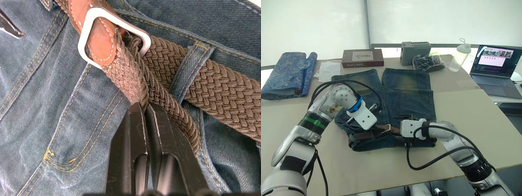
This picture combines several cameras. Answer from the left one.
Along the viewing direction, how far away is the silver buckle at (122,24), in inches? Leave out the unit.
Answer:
3.5
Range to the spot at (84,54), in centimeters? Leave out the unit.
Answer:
11.2
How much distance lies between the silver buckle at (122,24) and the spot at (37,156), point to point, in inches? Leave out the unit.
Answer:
6.7
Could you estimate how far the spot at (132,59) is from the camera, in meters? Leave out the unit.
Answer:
0.088
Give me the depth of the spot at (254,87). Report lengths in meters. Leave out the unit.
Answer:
0.088
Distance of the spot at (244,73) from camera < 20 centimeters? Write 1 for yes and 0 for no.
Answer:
1
